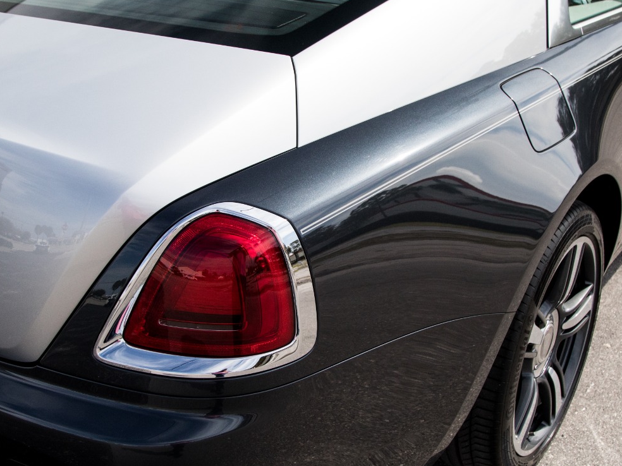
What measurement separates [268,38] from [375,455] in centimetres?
95

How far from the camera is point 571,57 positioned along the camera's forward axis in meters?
2.29

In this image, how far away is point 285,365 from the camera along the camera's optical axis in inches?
60.7

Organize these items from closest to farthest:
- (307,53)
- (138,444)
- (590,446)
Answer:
(138,444)
(307,53)
(590,446)

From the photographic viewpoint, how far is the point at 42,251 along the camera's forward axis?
154 cm

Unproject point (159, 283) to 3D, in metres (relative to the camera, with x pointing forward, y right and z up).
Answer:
(1.50, -0.28, -0.09)

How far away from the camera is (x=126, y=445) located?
1497 millimetres

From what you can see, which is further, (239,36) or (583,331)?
(583,331)

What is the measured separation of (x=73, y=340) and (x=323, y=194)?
1.79 feet

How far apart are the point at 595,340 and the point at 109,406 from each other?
2163mm

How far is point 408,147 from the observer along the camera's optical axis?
1.76m

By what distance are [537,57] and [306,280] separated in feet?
3.52

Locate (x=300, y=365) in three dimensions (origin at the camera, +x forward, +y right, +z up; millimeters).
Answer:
(1557, -20, -250)

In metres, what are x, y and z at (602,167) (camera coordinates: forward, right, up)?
(2.34, 0.83, 0.19)

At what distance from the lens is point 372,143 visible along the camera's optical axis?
172cm

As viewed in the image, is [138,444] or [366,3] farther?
[366,3]

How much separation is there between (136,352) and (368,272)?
471mm

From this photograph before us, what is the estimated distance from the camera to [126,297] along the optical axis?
4.94 feet

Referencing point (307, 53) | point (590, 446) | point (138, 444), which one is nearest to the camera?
point (138, 444)

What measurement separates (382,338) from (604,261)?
131 cm

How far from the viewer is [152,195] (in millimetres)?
1487

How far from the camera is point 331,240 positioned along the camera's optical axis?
1568mm
